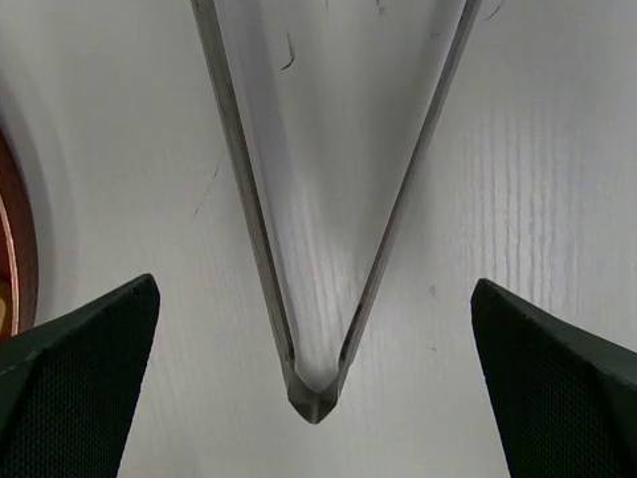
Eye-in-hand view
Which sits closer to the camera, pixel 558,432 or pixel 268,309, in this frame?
Pixel 558,432
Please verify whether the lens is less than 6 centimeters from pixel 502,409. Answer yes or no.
No
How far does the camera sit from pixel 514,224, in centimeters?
22.1 centimeters
